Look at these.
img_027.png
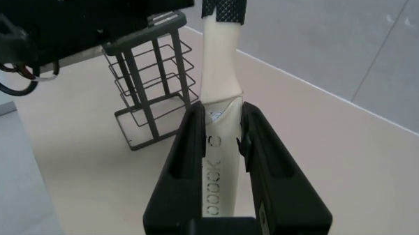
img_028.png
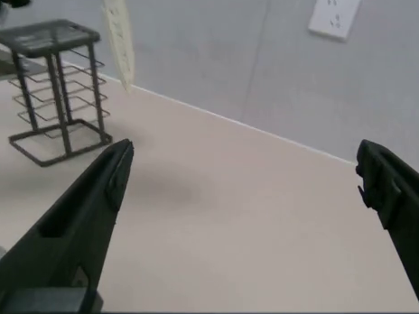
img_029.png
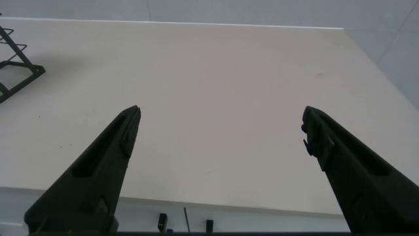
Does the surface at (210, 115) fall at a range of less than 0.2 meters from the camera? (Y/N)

N.

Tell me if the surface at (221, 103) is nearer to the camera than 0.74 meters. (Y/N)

Y.

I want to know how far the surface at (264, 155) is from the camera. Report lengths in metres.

0.346 meters.

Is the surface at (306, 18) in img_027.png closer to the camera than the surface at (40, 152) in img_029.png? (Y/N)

N.

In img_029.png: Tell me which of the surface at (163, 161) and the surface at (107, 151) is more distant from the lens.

The surface at (163, 161).

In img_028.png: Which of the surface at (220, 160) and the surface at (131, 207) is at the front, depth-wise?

The surface at (131, 207).

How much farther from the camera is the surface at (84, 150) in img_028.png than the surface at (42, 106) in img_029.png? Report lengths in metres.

0.134 meters.

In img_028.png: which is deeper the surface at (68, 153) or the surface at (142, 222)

The surface at (68, 153).

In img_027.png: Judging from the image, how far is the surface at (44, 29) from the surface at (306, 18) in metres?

0.491 meters.

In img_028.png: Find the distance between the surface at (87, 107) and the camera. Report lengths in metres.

0.688 meters.

